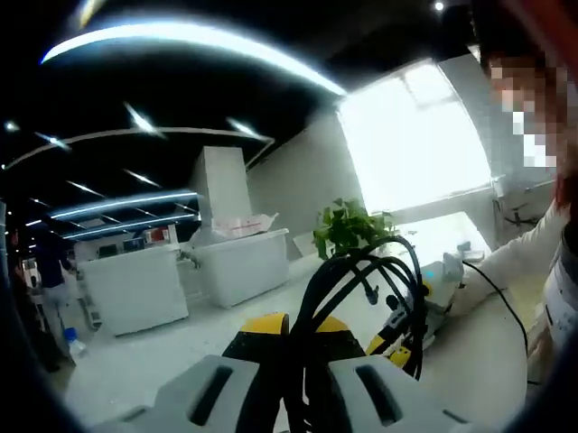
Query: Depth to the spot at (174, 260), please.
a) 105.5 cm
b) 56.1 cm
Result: b)
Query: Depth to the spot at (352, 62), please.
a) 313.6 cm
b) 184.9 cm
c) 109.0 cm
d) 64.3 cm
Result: b)
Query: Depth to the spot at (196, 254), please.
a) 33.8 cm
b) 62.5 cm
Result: b)
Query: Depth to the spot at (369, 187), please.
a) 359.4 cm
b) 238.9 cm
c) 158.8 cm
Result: b)
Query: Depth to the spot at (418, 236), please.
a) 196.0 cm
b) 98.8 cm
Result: b)
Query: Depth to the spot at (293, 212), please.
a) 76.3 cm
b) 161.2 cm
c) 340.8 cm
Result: c)
